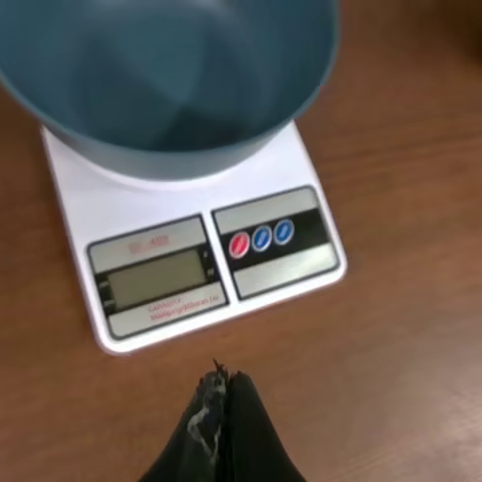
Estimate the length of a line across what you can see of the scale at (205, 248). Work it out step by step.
Physical span ~ 15.6 cm
Opposite edges: (72, 245), (317, 179)
Span in the image = sqrt((317 - 72)**2 + (245 - 179)**2) = 254 px
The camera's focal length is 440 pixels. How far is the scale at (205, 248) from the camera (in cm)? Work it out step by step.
Depth = focal length * physical span / span in the image = 440 * 15.6 / 254 = 27.0 cm
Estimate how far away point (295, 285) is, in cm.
26.6
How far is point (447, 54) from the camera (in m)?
0.373
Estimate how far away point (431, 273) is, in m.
0.302
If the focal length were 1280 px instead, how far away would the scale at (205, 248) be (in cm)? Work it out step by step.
Depth = focal length * physical span / span in the image = 1280 * 15.6 / 254 = 78.6 cm
